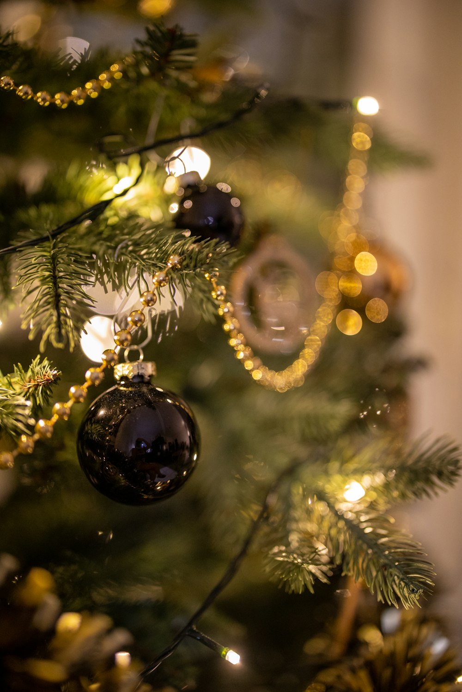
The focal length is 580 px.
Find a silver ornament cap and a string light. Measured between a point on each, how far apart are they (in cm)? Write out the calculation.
Silver ornament cap: at (135, 369), depth ≈ 30.3 cm
String light: at (215, 646), depth ≈ 28.9 cm
Gap in the image plane ≈ 14.3 cm
Depth gap = 30.3 − 28.9 = 1.4 cm
Straight-line distance = √(gap in the image plane² + depth gap²) = √(14.3² + 1.4²) = 14.4 cm
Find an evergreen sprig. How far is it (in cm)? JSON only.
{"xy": [54, 293], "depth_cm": 26.6}
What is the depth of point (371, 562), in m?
0.294
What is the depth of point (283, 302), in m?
0.419
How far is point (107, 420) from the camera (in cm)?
27.9
